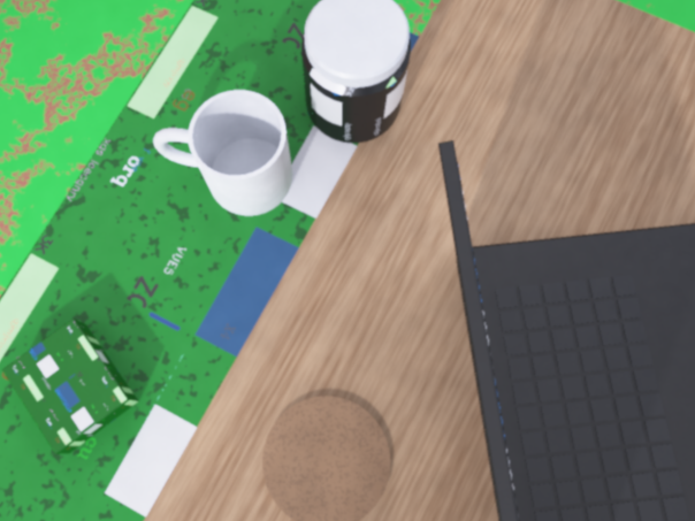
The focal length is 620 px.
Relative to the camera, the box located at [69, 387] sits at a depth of 47 centimeters.
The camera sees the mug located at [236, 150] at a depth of 55 centimeters.
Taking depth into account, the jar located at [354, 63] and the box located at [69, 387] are 33 centimeters apart.
